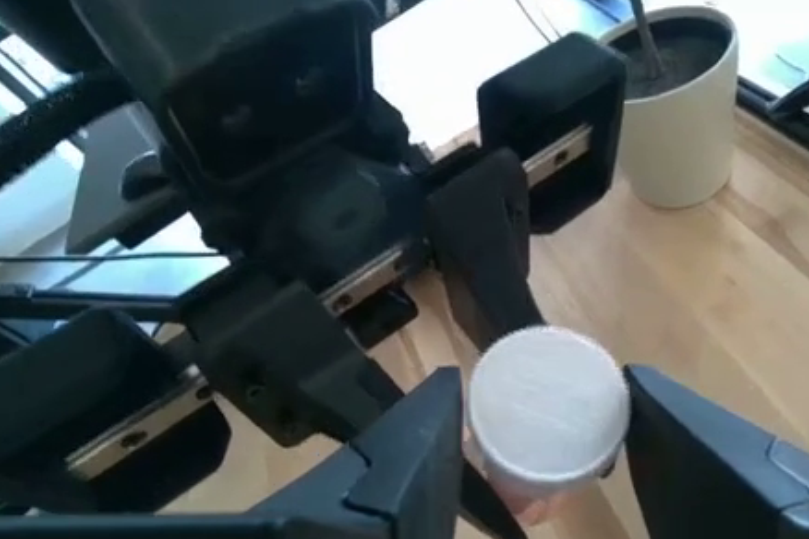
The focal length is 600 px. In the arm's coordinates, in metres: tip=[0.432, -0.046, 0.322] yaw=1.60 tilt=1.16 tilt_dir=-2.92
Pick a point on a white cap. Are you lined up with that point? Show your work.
White cap: at (542, 397)
Where the gripper would land if lowered straight down: (552, 388)
Error right in the image ≈ 0.000 m
Error up in the image ≈ -0.005 m
Image right, in the arm's axes = (cos(yaw), sin(yaw)) = (cos(1.60), sin(1.60)) = (-0.029, 1.000)
Image up, in the arm's axes = (-sin(yaw), cos(yaw)) = (-1.000, -0.029)
Move = error right × image right + error up × image up = 0.000 × (-0.029, 1.000) + (-0.005) × (-1.000, -0.029) = (0.005, 0.000) m
Goal = tip + move = (0.432, -0.046) + (0.005, 0.000) = (0.437, -0.046) m
Length of the move = √(0.005² + 0.000²) = 0.005 m
Lined up (within 0.02 m)? 0.005 < 0.02, so yes
